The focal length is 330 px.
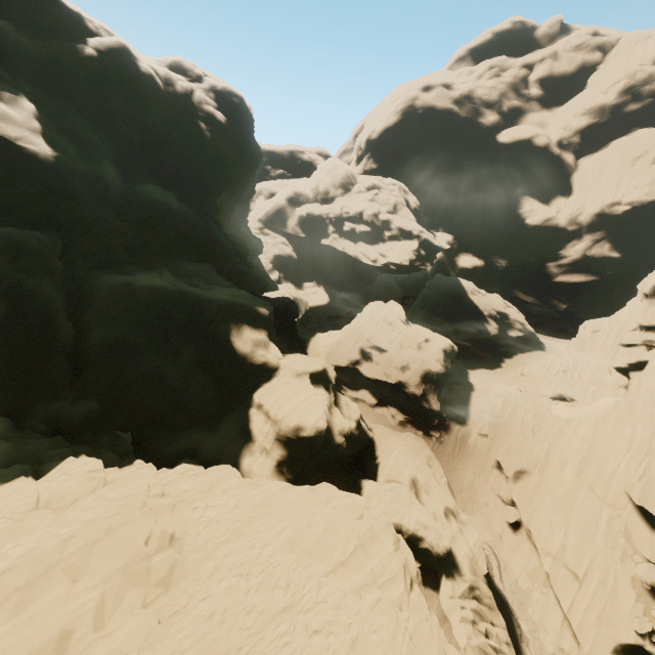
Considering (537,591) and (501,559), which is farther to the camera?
(501,559)

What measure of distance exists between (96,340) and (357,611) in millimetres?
21739

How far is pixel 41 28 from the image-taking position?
28.3 m

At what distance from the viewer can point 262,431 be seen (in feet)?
78.6

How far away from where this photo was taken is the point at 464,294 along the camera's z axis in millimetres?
61000

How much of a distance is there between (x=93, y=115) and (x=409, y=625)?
4280 centimetres

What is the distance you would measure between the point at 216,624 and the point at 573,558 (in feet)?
83.4

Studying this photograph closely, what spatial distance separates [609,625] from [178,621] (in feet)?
87.8

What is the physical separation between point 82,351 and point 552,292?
88.2m

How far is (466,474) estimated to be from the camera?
33688 mm

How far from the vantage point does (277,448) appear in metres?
23.1

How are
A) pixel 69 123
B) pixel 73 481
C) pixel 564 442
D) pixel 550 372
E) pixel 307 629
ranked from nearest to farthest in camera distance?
pixel 307 629
pixel 73 481
pixel 69 123
pixel 564 442
pixel 550 372

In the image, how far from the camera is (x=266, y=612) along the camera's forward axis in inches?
497

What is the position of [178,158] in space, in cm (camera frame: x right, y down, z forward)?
(-1562, -1776, 3434)

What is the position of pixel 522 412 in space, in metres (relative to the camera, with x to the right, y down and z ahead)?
(21.36, 9.36, 35.88)

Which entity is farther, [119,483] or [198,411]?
[198,411]

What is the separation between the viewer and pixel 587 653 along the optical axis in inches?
836

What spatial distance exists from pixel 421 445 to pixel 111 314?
91.9ft

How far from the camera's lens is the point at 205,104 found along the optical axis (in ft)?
122

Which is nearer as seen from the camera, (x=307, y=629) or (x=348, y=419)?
(x=307, y=629)

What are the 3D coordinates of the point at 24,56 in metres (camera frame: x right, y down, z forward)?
(-23.48, -20.95, 25.34)

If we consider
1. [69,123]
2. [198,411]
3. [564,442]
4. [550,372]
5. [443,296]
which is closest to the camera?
[198,411]

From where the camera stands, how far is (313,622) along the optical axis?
12.4 metres
